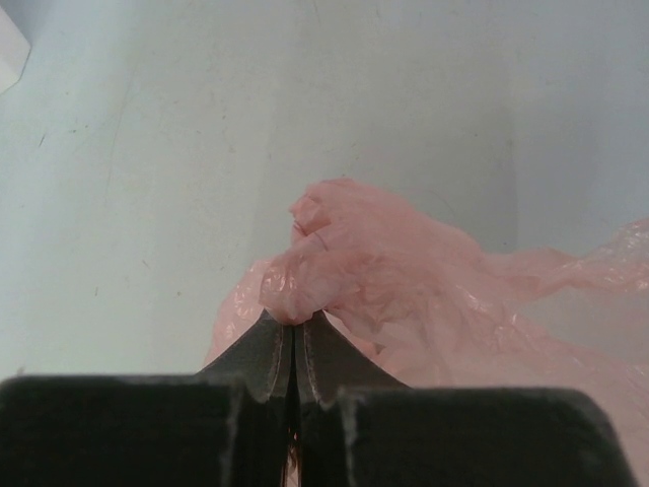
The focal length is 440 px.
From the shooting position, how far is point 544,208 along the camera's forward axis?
0.48 meters

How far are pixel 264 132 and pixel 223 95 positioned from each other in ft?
0.28

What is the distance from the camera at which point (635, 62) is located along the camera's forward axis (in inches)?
20.53

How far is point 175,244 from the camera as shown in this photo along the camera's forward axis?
1.666 feet

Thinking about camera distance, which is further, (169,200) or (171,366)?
(169,200)

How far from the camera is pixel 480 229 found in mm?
475

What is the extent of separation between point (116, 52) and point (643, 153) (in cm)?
68.5

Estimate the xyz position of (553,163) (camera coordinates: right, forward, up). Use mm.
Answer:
(249, 491, 87)

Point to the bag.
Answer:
(432, 295)

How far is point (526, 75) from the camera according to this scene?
531 mm

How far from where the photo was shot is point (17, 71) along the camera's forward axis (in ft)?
2.03

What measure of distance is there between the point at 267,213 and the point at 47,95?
1.291 ft

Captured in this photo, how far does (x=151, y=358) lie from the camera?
46.7 centimetres

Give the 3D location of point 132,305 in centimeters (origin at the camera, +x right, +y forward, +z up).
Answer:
(-22.1, 48.9, -7.2)

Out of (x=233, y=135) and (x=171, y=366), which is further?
(x=233, y=135)

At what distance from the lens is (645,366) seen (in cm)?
34.9

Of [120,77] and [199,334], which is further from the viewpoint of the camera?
[120,77]

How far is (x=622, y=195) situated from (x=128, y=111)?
0.60 m
